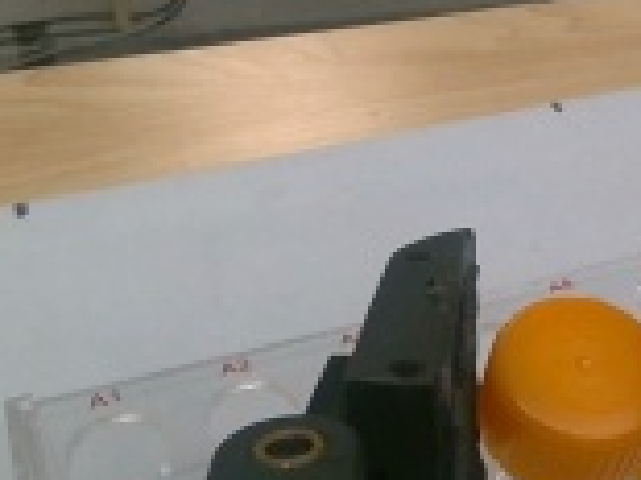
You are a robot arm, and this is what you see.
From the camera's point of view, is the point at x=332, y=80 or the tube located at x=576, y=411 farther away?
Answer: the point at x=332, y=80
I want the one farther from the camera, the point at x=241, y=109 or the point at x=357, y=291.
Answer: the point at x=241, y=109
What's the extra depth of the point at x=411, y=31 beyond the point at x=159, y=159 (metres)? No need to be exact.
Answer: 0.07 metres
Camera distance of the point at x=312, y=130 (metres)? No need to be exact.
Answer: 0.38 metres
